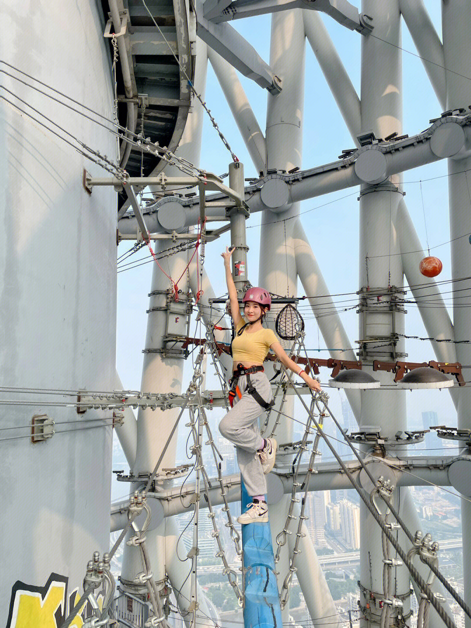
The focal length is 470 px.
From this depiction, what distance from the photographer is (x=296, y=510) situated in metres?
23.2

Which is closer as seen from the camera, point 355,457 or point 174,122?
point 174,122

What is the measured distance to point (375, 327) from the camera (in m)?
15.6

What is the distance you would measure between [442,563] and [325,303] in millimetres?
25282

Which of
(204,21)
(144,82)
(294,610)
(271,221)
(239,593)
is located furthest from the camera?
(294,610)

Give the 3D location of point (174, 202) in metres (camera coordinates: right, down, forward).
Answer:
(-2.08, -3.82, 15.98)

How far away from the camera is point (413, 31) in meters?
16.8

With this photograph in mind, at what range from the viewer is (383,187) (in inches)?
625

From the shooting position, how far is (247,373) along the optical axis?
4.33 m

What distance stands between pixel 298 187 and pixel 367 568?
42.2ft

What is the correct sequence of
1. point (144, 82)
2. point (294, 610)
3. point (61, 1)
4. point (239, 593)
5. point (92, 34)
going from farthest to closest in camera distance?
point (294, 610) > point (144, 82) > point (92, 34) > point (61, 1) > point (239, 593)

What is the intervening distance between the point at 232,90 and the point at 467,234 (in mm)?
11835

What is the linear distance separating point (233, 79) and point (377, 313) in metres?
12.3

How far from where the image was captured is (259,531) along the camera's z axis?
4188mm

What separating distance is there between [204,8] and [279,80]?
443cm

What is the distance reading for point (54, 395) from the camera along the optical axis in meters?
4.38

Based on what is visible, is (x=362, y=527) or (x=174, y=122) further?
(x=362, y=527)

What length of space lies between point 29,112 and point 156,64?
4.03m

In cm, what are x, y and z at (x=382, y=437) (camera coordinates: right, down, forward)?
(480, 404, 1527)

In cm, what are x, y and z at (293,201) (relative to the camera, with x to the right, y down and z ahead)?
(202, -389, 1620)

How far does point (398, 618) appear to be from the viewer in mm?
3412

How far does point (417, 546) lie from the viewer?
2.58 metres

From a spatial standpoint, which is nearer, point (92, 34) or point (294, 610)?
point (92, 34)
